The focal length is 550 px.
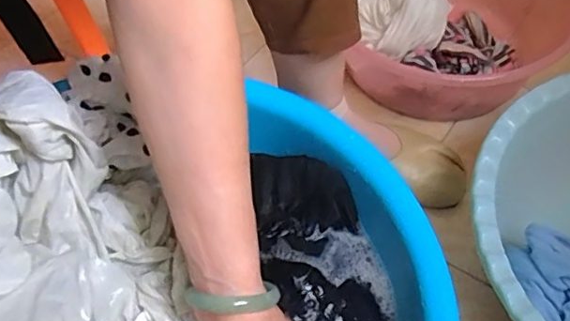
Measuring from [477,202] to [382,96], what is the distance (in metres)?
0.255

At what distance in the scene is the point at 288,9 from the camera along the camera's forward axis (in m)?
0.467

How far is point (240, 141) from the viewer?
0.381 m

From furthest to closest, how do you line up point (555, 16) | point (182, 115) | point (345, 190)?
1. point (555, 16)
2. point (345, 190)
3. point (182, 115)

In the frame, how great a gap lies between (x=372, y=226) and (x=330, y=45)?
17.0 cm

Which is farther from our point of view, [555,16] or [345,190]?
[555,16]

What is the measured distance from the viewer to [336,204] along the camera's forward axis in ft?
1.623

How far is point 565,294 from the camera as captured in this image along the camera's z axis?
0.478m

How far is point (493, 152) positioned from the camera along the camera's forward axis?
0.524 meters

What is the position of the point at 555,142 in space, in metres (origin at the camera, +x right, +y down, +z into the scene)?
(0.331, -0.022, 0.626)

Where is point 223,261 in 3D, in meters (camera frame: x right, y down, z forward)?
(-0.040, 0.070, 0.389)

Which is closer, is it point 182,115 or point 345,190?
point 182,115

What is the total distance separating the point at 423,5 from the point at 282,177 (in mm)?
297

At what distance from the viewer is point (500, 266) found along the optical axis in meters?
0.452

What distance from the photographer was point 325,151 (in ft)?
1.620

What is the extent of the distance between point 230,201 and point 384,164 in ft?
0.499

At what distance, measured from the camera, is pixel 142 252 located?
0.476m

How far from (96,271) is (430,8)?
0.473m

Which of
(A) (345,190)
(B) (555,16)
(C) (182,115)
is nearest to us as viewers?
(C) (182,115)

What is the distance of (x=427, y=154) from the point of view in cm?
63.6

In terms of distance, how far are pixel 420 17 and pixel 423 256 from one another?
0.344 meters

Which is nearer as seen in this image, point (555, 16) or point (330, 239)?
point (330, 239)

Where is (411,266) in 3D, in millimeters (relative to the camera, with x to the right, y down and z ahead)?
(101, 84, 421)
